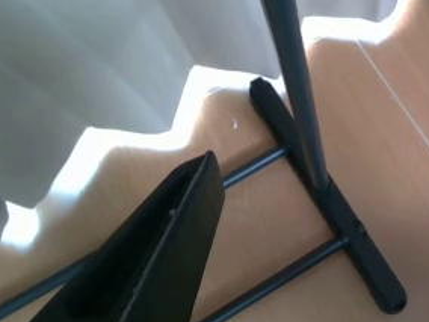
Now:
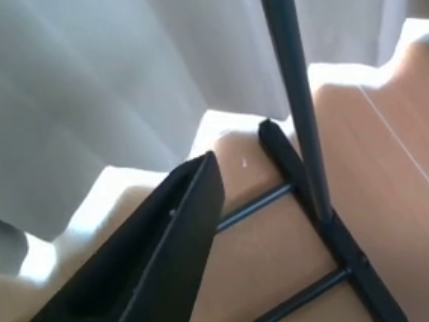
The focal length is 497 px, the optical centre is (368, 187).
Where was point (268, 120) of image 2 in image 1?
[259, 78]
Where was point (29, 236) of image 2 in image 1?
[9, 204]
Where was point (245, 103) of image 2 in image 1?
[235, 59]
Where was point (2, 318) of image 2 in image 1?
out of view
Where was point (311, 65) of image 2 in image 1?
[306, 20]
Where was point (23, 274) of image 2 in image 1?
[4, 241]
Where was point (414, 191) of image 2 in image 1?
[415, 156]
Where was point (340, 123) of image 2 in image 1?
[337, 82]
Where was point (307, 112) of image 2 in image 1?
[302, 82]
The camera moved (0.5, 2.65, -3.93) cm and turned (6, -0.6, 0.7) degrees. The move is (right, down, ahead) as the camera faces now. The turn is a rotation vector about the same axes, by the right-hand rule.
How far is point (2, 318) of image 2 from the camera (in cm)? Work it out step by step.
Match in image 1: out of view, so can't triangulate
Depth by eye ≈ 72.7 cm
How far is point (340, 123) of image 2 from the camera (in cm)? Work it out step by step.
Match in image 1: (337, 82)
Lens distortion: small
With the camera's turn undone = (337, 82) rotated by (-6, 0.6, -0.7) degrees = (342, 136)
Parallax in y = 136 − 123 = 13 px
Pixels from centre = 136 − 187 = -51 px
Depth = (focal length × move down − pixels from centre × move ahead) ÷ parallax = (497 × 2.65 − (-51) × (-3.93)) ÷ 13 = (1317.05 − 200.43) ÷ 13 = 1116.62 ÷ 13 = 85.9 cm
